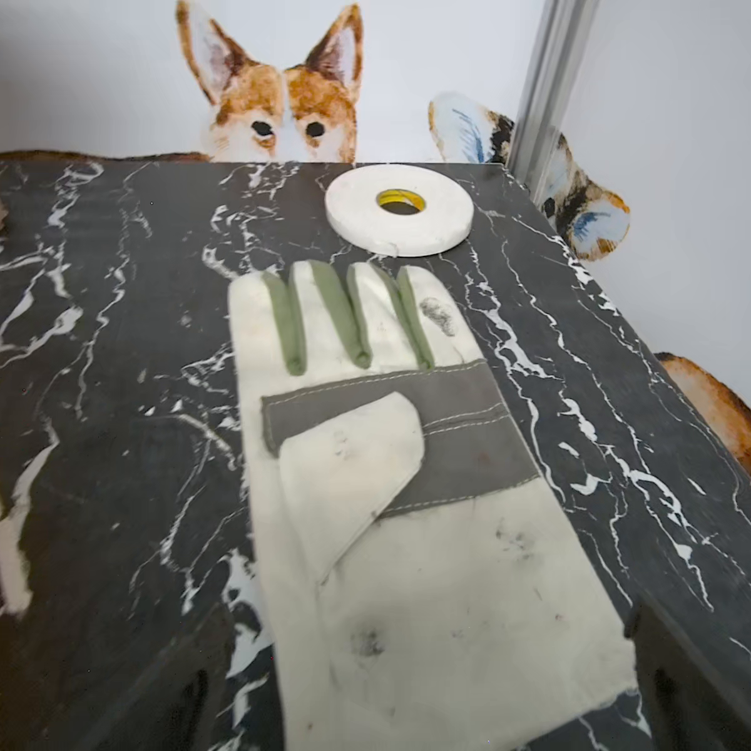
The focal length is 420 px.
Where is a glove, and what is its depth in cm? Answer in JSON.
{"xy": [444, 619], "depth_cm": 16.2}
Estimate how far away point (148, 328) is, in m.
0.241
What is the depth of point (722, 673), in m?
0.072
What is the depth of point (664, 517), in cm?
20.8
